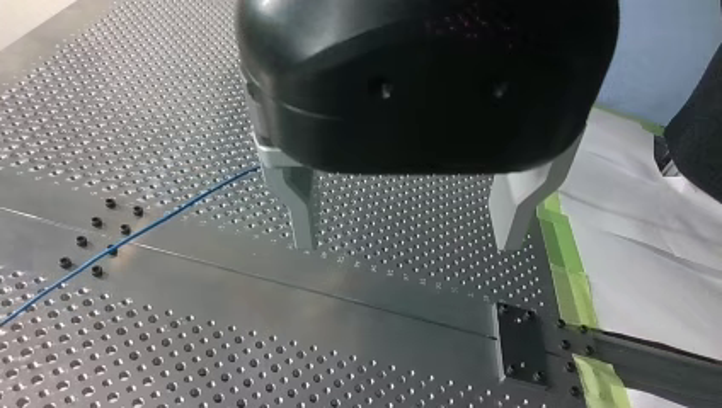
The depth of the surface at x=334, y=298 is 21.8 inches.
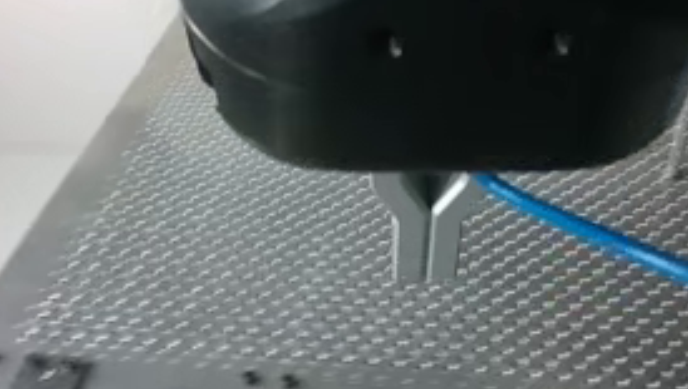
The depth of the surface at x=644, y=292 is 23.5 inches.
